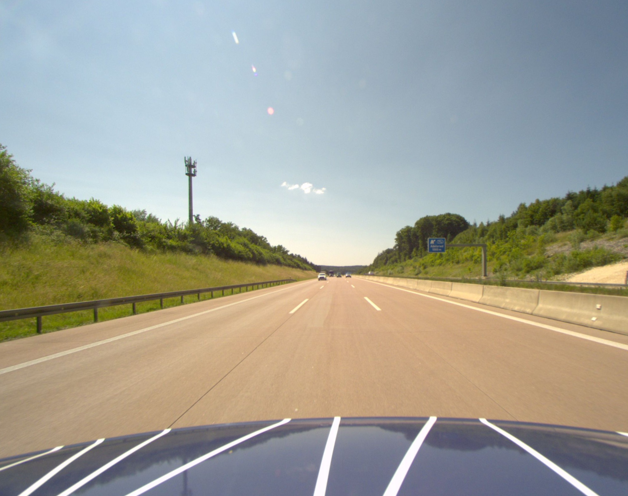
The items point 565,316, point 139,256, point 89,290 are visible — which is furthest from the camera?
point 139,256

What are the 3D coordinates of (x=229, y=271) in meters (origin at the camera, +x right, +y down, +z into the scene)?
(-11.65, 3.55, 40.90)

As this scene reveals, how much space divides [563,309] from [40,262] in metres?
23.3

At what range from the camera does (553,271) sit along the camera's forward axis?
3774 cm

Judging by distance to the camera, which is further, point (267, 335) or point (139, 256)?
point (139, 256)

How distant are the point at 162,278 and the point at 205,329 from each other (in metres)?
16.8

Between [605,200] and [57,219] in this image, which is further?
[605,200]

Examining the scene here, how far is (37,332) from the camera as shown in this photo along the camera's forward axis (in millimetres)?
9985

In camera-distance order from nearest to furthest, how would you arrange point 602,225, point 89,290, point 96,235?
1. point 89,290
2. point 96,235
3. point 602,225

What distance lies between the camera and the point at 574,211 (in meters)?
68.7

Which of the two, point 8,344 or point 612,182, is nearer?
point 8,344

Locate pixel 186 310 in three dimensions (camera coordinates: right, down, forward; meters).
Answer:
(-6.27, 3.18, 14.45)

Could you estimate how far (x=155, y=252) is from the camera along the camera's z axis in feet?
104

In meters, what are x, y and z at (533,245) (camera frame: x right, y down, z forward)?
(48.16, -0.62, 58.33)

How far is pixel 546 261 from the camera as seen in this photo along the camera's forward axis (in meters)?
44.2

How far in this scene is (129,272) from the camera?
73.1 ft

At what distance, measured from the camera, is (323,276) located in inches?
2559

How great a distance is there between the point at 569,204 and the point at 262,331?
93.3 meters

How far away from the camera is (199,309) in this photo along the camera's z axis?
48.0 ft

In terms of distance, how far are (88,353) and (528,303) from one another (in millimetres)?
12496

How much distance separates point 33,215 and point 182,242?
1847 cm

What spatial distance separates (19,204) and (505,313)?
89.0 ft

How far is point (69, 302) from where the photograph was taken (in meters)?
13.9
